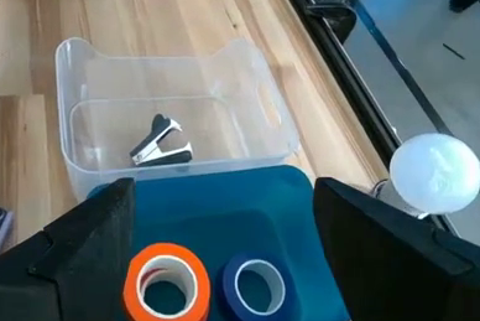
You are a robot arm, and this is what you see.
Q1. left or right to line up w/ the red tape roll seen at column 166, row 285?
A1. left

Q2. find the forward offset of the red tape roll seen at column 166, row 285 from the fingertips along the approach axis
Use mm. Just the number.
A2. 147

